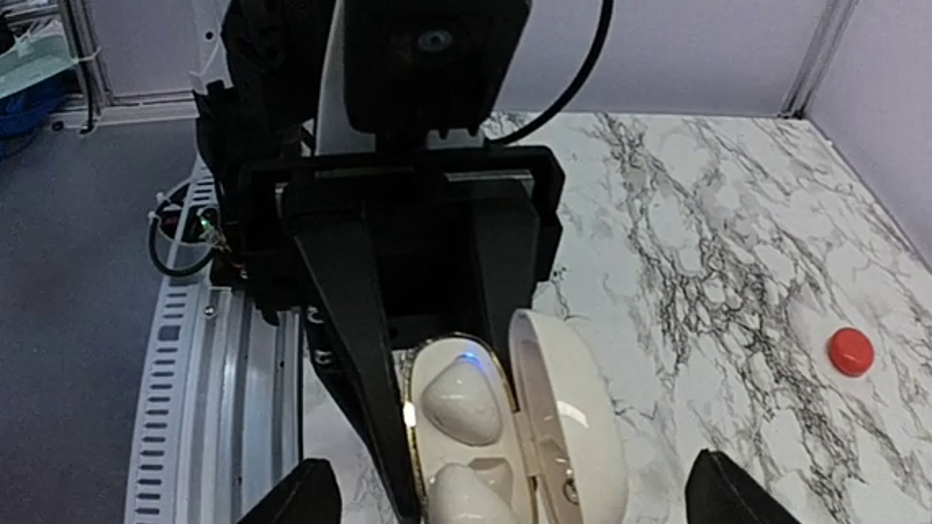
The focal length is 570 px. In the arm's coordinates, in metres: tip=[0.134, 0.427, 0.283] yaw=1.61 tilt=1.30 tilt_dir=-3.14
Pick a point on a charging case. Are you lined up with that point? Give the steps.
Charging case: pixel (559, 446)
Going straight down, the gripper lands at: (511, 502)
Error right in the image ≈ 0.007 m
Error up in the image ≈ 0.008 m
Image right, in the arm's axes = (cos(yaw), sin(yaw)) = (cos(1.61), sin(1.61)) = (-0.039, 0.999)
Image up, in the arm's axes = (-sin(yaw), cos(yaw)) = (-0.999, -0.039)
Move = error right × image right + error up × image up = 0.007 × (-0.039, 0.999) + 0.008 × (-0.999, -0.039) = (-0.008, 0.007) m
Target = tip + move = (0.134, 0.427) + (-0.008, 0.007) = (0.126, 0.434) m
Distance to move = √((-0.008)² + 0.007²) = 0.011 m
Lined up (within 0.02 m)? 0.011 < 0.02, so yes
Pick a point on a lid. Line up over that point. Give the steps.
Lid: pixel (562, 392)
Going straight down, the gripper lands at: (511, 502)
Error right in the image ≈ 0.007 m
Error up in the image ≈ 0.016 m
Image right, in the arm's axes = (cos(yaw), sin(yaw)) = (cos(1.61), sin(1.61)) = (-0.039, 0.999)
Image up, in the arm's axes = (-sin(yaw), cos(yaw)) = (-0.999, -0.039)
Move = error right × image right + error up × image up = 0.007 × (-0.039, 0.999) + 0.016 × (-0.999, -0.039) = (-0.016, 0.006) m
Target = tip + move = (0.134, 0.427) + (-0.016, 0.006) = (0.118, 0.433) m
Distance to move = √((-0.016)² + 0.006²) = 0.017 m
Lined up before the move (within 0.02 m)? 0.017 < 0.02, so yes
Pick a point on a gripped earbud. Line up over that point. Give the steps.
Gripped earbud: pixel (461, 405)
Going straight down, the gripper lands at: (511, 502)
Error right in the image ≈ -0.011 m
Error up in the image ≈ 0.017 m
Image right, in the arm's axes = (cos(yaw), sin(yaw)) = (cos(1.61), sin(1.61)) = (-0.039, 0.999)
Image up, in the arm's axes = (-sin(yaw), cos(yaw)) = (-0.999, -0.039)
Move = error right × image right + error up × image up = -0.011 × (-0.039, 0.999) + 0.017 × (-0.999, -0.039) = (-0.017, -0.012) m
Target = tip + move = (0.134, 0.427) + (-0.017, -0.012) = (0.117, 0.415) m
Distance to move = √((-0.017)² + (-0.012)²) = 0.021 m
Lined up before the move (within 0.02 m)? 0.021 ≥ 0.02, so no
